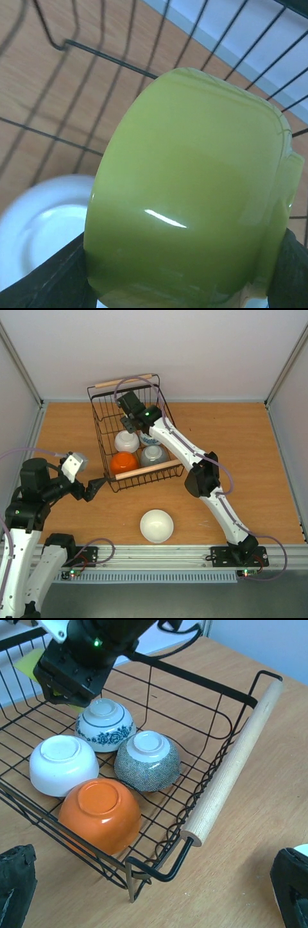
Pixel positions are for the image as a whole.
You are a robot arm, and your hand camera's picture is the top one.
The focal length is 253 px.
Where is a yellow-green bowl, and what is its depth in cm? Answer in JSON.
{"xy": [192, 192], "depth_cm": 6.8}
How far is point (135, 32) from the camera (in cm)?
29.5
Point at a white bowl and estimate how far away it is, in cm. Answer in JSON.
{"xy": [33, 237], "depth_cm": 15.1}
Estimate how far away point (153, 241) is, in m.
0.07
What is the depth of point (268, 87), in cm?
32.5
